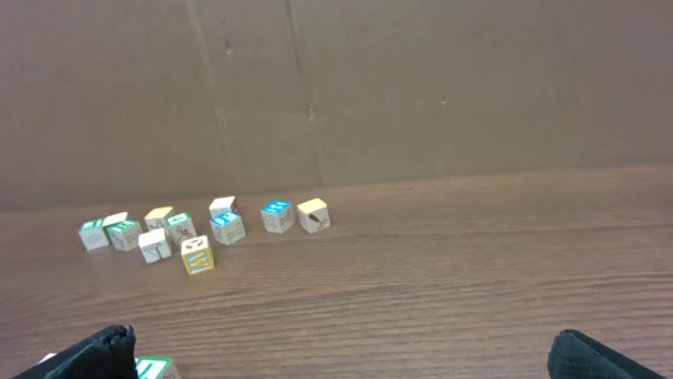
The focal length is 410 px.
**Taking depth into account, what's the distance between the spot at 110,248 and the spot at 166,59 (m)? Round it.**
0.29 metres.

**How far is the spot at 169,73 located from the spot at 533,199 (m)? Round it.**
0.55 metres.

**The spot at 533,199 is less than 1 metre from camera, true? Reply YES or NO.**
YES.

